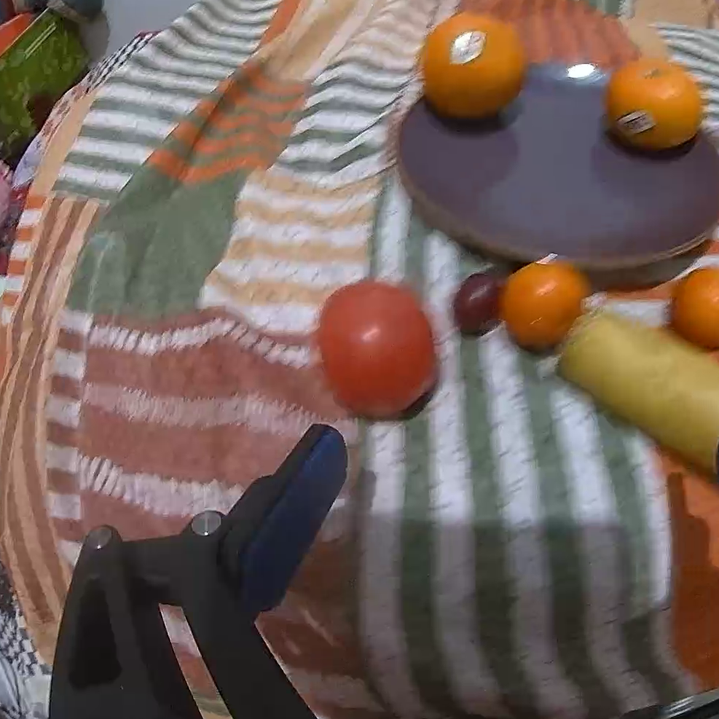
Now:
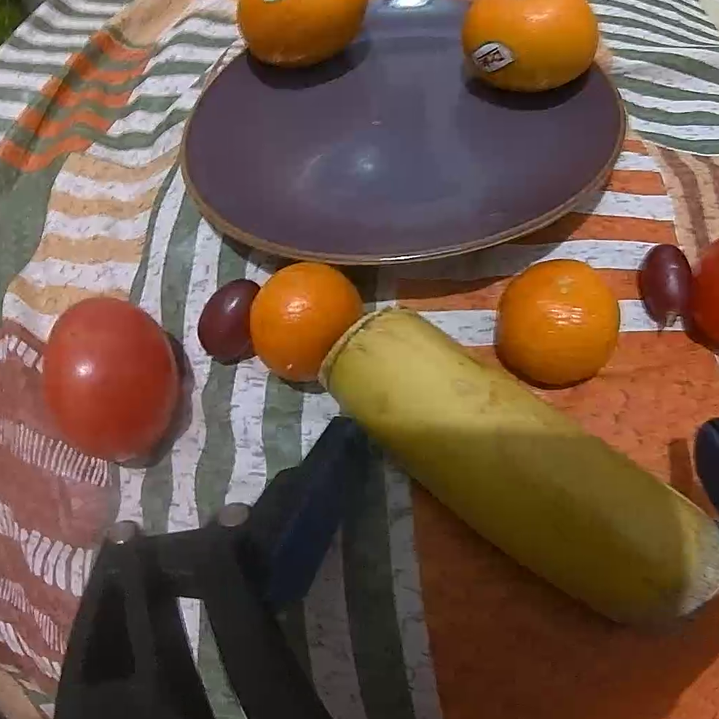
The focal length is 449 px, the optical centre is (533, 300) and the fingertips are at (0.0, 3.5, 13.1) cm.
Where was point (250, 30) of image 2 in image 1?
[434, 84]
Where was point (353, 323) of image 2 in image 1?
[590, 303]
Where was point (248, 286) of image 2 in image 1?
[490, 279]
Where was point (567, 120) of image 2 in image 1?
[691, 172]
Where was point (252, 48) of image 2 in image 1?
[431, 98]
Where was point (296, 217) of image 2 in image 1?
[514, 232]
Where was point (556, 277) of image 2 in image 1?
[713, 277]
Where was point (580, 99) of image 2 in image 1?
[694, 155]
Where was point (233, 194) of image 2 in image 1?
[461, 213]
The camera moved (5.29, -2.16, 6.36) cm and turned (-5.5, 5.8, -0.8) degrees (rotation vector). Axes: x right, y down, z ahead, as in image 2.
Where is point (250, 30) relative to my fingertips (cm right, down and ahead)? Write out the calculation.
Same point in image 1: (434, 84)
Lens distortion: too large to triangulate
Depth ≈ 14.3 cm
Right of the camera ≈ -12.6 cm
Down from the camera ≈ -12.0 cm
From the fingertips = (right, down, depth) − fingertips = (-12.6, -12.0, 14.3) − (0.0, 3.5, 13.1) = (-12.6, -15.5, 1.2) cm
Would the fingertips close on that exact spot? no
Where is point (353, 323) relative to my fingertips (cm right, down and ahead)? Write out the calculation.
Same point in image 1: (590, 303)
Lens distortion: small
With the camera's turn undone = (590, 303) rotated by (5.5, -5.8, 0.8) degrees = (545, 260)
Disparity in x = 545 − 353 = 192 px
Pixels from centre = 545 − 533 = 12 px
Depth = (focal length × move right − pixels from centre × move ahead) / disparity = (449 × 5.29 − 12 × 6.36) / 192 = (2375.21 − 76.32) / 192 = 2298.89 / 192 = 12.0 cm
Right of the camera ≈ -5.1 cm
Down from the camera ≈ 0.6 cm
From the fingertips = (right, down, depth) − fingertips = (-5.1, 0.6, 12.0) − (0.0, 3.5, 13.1) = (-5.1, -2.9, -1.1) cm
Would the fingertips close on that exact spot? no
